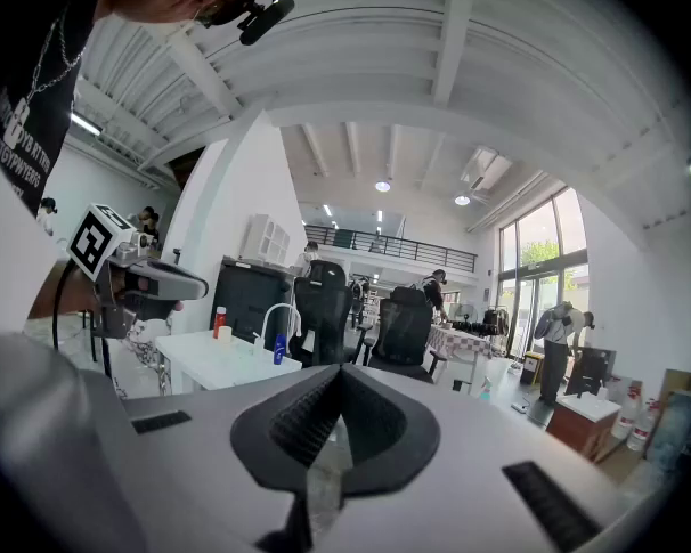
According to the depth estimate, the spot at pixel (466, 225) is 20.5 ft from the camera.
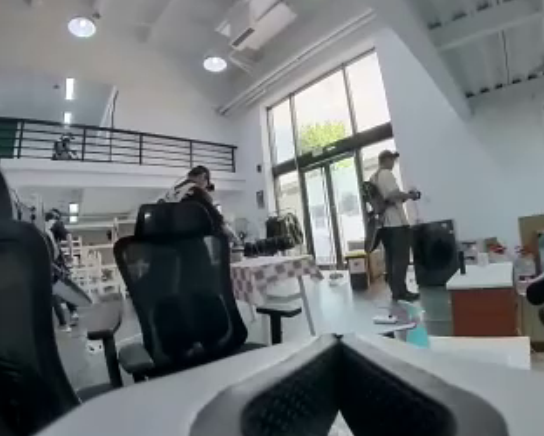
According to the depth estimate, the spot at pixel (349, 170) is 16.7 ft from the camera.
